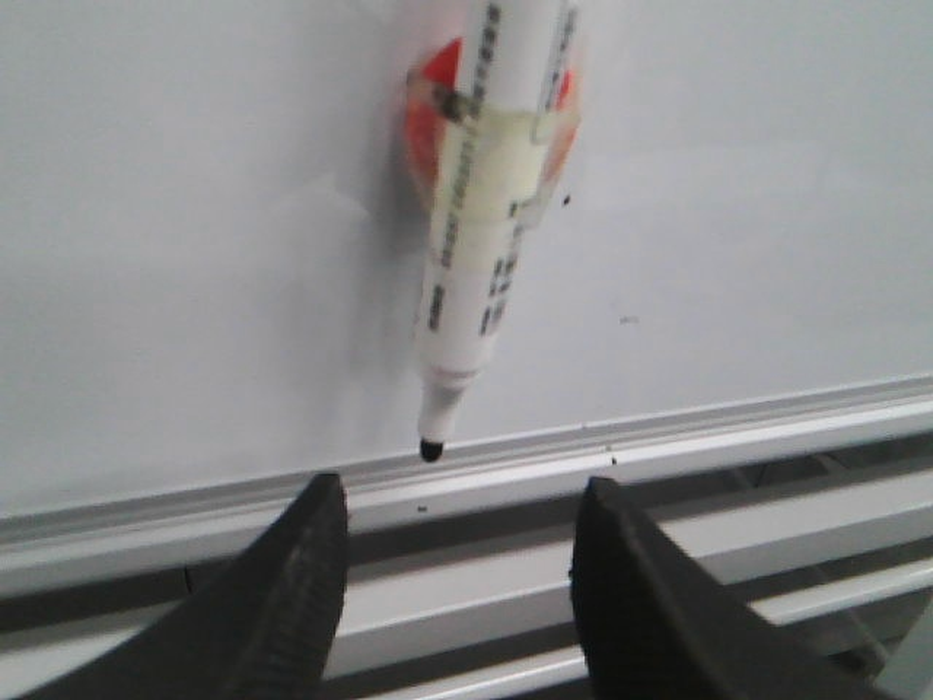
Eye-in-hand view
The end effector reaches the marker with its fingertips after moving 0 cm right, 6 cm up and 1 cm forward.
